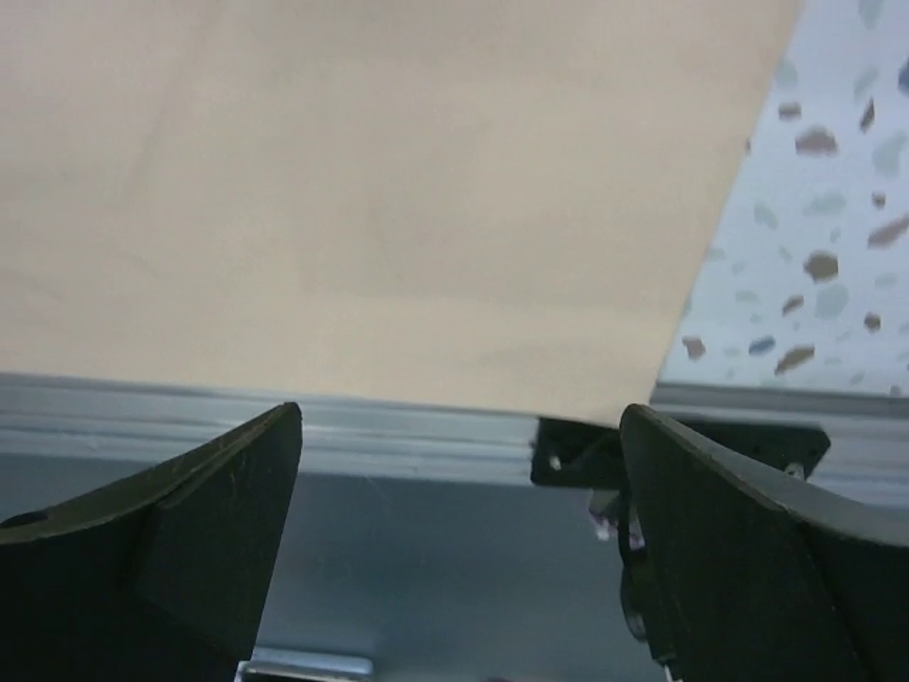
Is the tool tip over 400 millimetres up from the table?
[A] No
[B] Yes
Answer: A
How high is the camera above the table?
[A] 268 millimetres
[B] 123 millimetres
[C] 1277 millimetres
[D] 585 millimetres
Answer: A
